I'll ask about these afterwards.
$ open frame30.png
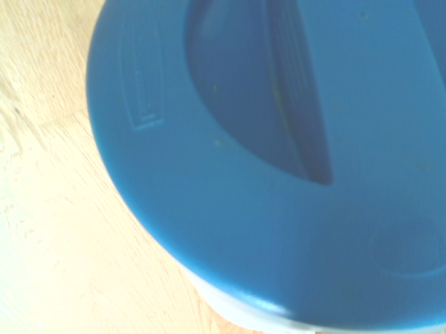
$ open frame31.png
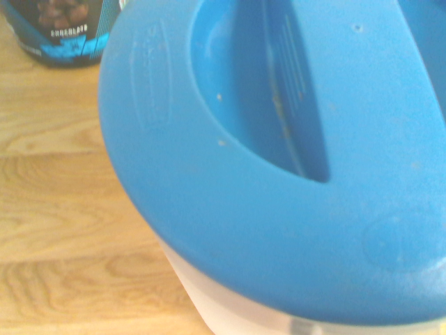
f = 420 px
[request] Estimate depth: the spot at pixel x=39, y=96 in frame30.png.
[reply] 12.4 inches.
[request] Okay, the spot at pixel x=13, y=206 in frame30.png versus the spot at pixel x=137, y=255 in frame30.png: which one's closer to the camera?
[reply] Going with the spot at pixel x=13, y=206 in frame30.png.
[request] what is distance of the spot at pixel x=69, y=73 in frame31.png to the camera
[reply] That's 17.2 inches.
